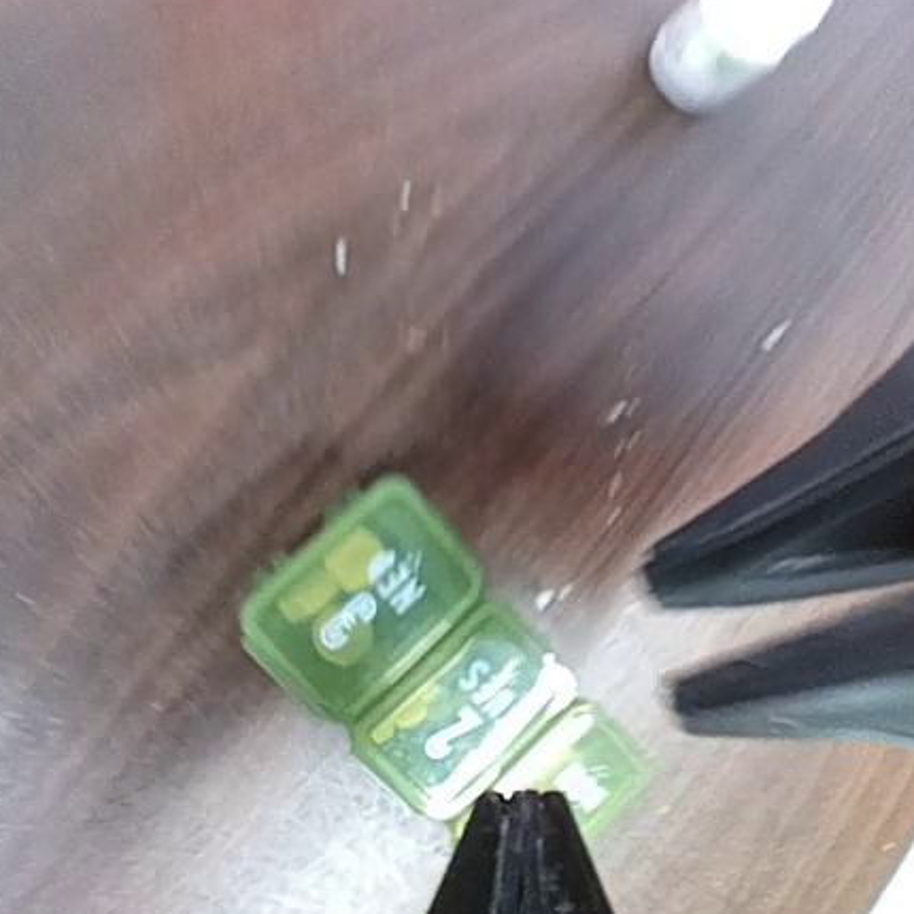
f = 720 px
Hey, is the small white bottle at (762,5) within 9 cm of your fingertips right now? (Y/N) N.
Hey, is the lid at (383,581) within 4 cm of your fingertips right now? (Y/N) N.
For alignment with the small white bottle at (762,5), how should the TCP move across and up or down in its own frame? Right: 6.2 cm; up: 13.0 cm.
